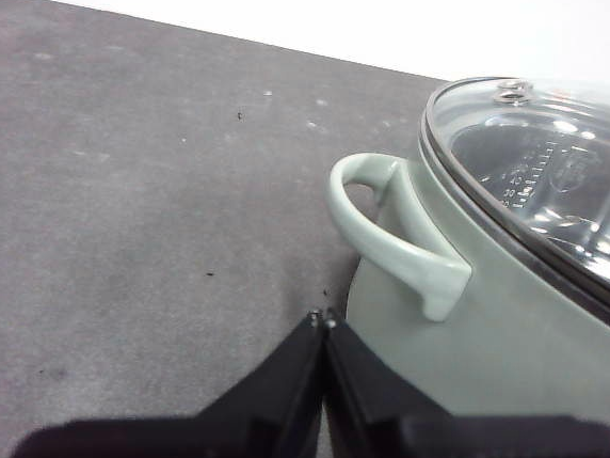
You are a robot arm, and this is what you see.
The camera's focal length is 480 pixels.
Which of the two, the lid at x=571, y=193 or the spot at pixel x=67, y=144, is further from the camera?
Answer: spot at pixel x=67, y=144
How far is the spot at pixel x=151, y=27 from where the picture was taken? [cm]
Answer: 67.9
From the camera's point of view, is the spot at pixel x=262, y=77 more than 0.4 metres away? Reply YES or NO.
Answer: YES.
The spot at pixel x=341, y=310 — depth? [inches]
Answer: 12.0
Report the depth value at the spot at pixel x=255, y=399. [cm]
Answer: 8.4
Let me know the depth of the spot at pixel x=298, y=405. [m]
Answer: 0.087
